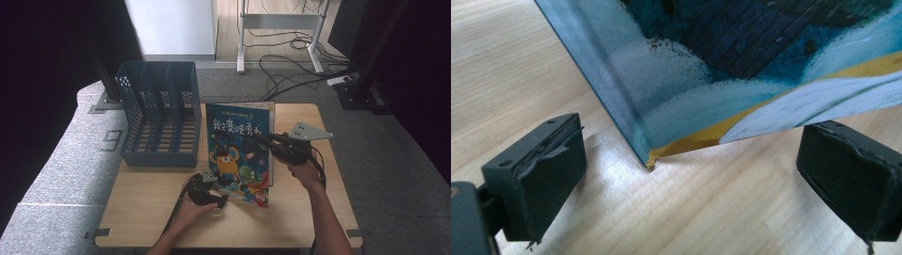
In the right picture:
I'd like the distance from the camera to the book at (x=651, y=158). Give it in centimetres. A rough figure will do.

10 centimeters

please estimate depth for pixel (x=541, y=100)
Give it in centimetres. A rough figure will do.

11 centimeters

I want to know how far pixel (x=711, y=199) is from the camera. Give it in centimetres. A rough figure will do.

10 centimeters

